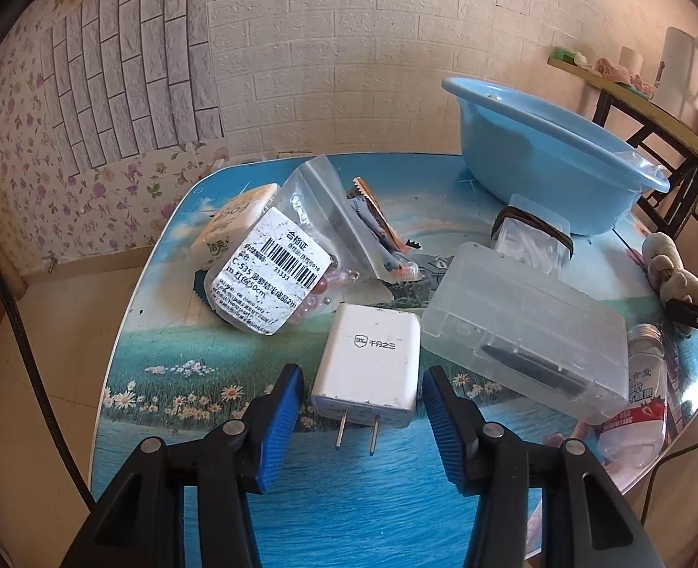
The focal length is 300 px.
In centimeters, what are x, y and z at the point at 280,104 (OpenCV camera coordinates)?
(-17.6, -45.0, 62.2)

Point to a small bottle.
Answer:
[642,406]

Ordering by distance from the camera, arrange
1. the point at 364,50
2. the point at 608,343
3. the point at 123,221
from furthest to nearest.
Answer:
the point at 123,221 → the point at 364,50 → the point at 608,343

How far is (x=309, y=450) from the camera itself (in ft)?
0.35

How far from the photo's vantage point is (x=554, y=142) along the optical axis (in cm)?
14.1

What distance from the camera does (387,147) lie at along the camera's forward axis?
73.6cm

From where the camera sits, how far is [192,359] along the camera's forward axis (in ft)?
0.44

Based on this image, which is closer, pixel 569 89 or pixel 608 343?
pixel 608 343

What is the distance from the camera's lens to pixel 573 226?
19.2cm

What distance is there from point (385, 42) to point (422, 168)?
0.51 metres

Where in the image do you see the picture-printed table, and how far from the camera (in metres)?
(360, 502), 0.090 metres

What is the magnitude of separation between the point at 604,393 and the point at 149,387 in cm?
22.0

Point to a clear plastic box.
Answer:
(527,325)

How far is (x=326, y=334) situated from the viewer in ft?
0.47

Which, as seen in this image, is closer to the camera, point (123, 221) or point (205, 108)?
point (205, 108)

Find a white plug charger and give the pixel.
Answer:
(367, 366)

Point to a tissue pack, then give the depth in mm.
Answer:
[236, 220], 157 mm

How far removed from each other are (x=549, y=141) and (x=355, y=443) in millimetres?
210

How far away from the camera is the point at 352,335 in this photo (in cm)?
11.4

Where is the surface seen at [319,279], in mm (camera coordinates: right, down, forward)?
(-14, -2, 136)

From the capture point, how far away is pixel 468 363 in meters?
0.12

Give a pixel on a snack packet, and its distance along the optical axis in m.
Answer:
(384, 234), 0.153 m
